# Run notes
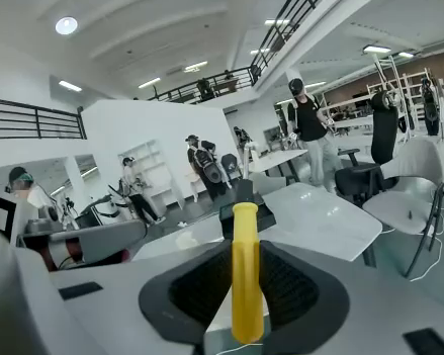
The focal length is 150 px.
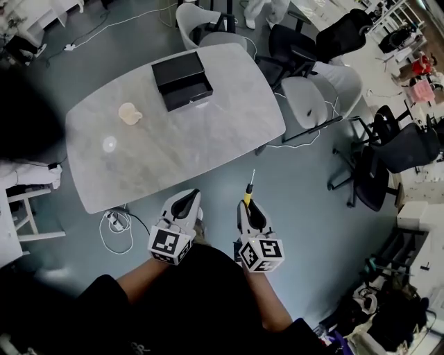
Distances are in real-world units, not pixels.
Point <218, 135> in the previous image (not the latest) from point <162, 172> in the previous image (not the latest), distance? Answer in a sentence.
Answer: They're about 1.91 m apart.
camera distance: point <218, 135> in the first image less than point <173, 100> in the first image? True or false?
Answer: True
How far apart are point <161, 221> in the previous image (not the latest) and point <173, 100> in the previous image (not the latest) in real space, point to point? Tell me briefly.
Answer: Roughly 4.58 m.
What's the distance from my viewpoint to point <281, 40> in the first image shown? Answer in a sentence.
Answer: I'd estimate 3.20 m.
